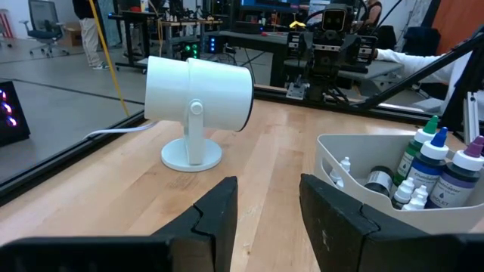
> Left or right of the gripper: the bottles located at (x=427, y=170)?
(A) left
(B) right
B
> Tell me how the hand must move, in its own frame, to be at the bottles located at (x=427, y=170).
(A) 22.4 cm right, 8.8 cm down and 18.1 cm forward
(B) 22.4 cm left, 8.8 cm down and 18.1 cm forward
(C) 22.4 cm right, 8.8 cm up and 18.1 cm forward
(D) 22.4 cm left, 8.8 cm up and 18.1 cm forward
A
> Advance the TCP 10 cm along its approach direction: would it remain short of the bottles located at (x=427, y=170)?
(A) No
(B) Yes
B
